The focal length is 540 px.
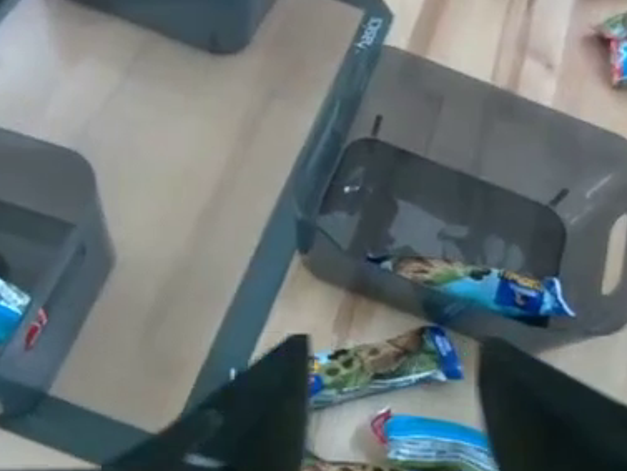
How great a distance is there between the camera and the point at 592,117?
0.44 metres

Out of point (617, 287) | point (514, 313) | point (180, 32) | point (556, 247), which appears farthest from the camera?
point (180, 32)

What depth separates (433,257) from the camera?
343 mm

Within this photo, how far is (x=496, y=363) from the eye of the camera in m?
0.09

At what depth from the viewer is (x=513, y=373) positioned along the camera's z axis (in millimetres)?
84

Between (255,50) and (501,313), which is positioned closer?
(501,313)

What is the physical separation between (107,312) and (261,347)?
0.10m

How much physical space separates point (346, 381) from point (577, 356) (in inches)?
6.39

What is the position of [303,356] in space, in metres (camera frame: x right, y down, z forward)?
(-0.002, 0.022, 0.097)

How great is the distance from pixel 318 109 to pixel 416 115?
7.6 centimetres

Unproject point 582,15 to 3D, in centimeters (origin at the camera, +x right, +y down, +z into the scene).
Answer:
(24.9, -20.3, 49.2)

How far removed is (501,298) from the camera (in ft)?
1.09

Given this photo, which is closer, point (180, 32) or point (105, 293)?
point (105, 293)

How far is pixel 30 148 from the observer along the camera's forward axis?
0.964 feet

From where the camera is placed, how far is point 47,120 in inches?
15.24

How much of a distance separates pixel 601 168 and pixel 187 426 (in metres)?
0.35

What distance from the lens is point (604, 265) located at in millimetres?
319

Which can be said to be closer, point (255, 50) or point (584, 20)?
point (255, 50)

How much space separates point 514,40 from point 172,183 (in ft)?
1.04

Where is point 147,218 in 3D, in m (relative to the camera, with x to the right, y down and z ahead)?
(-0.108, -0.010, 0.360)

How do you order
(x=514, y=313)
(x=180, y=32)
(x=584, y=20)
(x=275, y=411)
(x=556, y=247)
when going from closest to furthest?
(x=275, y=411) < (x=514, y=313) < (x=556, y=247) < (x=180, y=32) < (x=584, y=20)

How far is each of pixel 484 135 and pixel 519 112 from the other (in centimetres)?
3.5

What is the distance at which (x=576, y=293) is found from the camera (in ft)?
1.11
